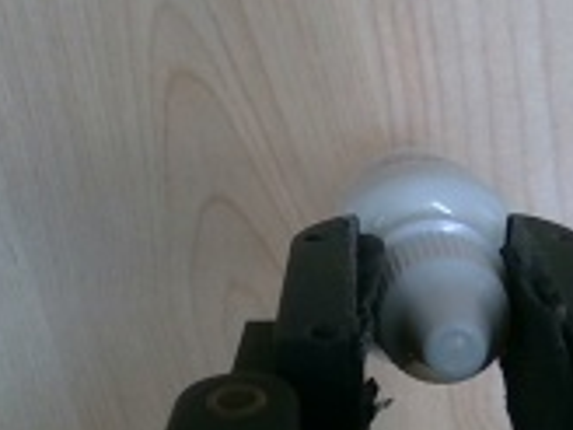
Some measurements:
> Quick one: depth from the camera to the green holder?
I don't see a green holder.
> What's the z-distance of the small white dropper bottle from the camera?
approx. 9.8 cm
